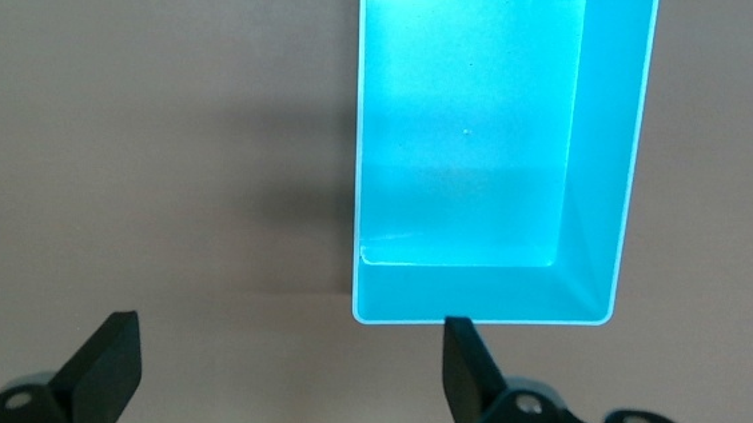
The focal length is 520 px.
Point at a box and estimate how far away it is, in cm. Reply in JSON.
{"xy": [494, 140], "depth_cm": 54.3}
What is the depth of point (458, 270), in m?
0.565
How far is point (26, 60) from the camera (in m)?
0.525
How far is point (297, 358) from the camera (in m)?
0.597
